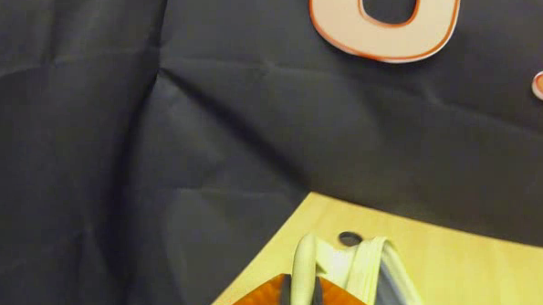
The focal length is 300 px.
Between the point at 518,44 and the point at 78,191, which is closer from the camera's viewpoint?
the point at 518,44

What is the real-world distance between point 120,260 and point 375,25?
0.88 m

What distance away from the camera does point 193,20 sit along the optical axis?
581mm

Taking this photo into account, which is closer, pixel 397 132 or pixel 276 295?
pixel 276 295

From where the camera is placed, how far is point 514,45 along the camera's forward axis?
36.3cm

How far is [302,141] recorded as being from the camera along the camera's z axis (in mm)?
658

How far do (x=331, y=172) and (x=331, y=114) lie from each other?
160 mm

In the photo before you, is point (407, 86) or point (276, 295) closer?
point (276, 295)

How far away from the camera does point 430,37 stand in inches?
17.16

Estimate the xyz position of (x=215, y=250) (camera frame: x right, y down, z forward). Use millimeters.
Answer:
(-163, 313, 777)

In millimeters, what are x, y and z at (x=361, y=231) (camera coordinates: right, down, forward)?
(196, 199, 600)

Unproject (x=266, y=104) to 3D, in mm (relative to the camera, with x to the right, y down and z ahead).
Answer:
(-13, -119, 632)

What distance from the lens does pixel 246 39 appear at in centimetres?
57.8

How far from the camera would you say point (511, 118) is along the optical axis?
422 mm

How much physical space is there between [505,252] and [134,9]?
1055 mm

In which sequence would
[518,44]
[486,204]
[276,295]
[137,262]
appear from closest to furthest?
1. [276,295]
2. [518,44]
3. [486,204]
4. [137,262]

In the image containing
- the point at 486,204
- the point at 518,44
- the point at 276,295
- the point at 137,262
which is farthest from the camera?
the point at 137,262

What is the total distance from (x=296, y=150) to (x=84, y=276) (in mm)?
647

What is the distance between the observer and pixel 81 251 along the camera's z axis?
1.794 feet

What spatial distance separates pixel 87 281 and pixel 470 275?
896 mm

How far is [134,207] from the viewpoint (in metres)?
0.68

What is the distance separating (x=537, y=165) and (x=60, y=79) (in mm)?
969

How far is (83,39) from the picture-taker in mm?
434
